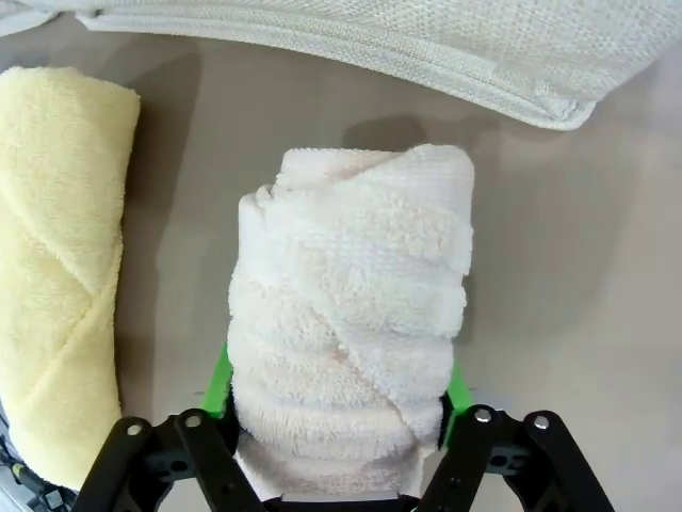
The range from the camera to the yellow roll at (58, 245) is 5 inches.
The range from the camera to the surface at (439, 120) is 5 inches.
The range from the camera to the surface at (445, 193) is 4 inches.
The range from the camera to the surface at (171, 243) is 7 inches.
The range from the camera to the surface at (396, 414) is 4 inches.
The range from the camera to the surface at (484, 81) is 5 inches.
